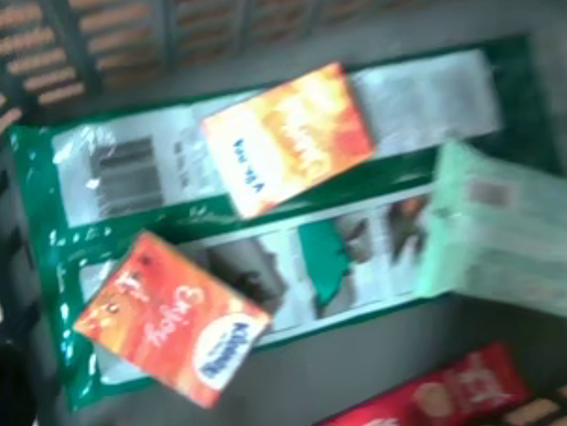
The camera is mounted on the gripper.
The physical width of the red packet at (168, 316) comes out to 5 centimetres.
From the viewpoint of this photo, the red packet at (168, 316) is 28 centimetres away.
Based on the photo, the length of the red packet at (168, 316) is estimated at 7 centimetres.
